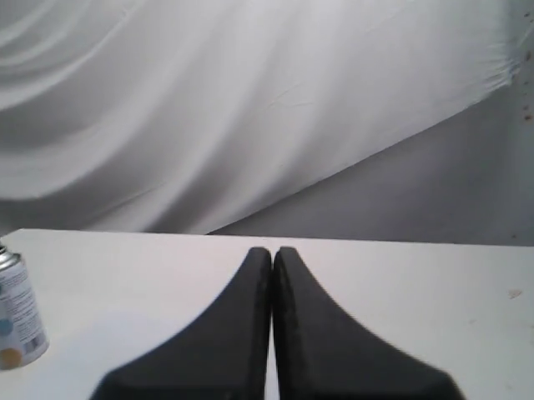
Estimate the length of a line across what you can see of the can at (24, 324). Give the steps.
Real size ≈ 12.9 cm
Edges: (24, 262), (24, 365)
Apparent size = 365 - 262 = 103 px
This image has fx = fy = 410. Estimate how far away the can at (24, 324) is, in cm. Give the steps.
Distance = focal length * real size / apparent size = 410 * 12.9 / 103 = 51.3 cm
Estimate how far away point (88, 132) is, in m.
1.175
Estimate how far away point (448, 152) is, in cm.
84.6
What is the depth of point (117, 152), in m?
1.128
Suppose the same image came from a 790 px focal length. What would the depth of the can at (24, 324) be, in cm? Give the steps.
Distance = focal length * real size / apparent size = 790 * 12.9 / 103 = 98.9 cm
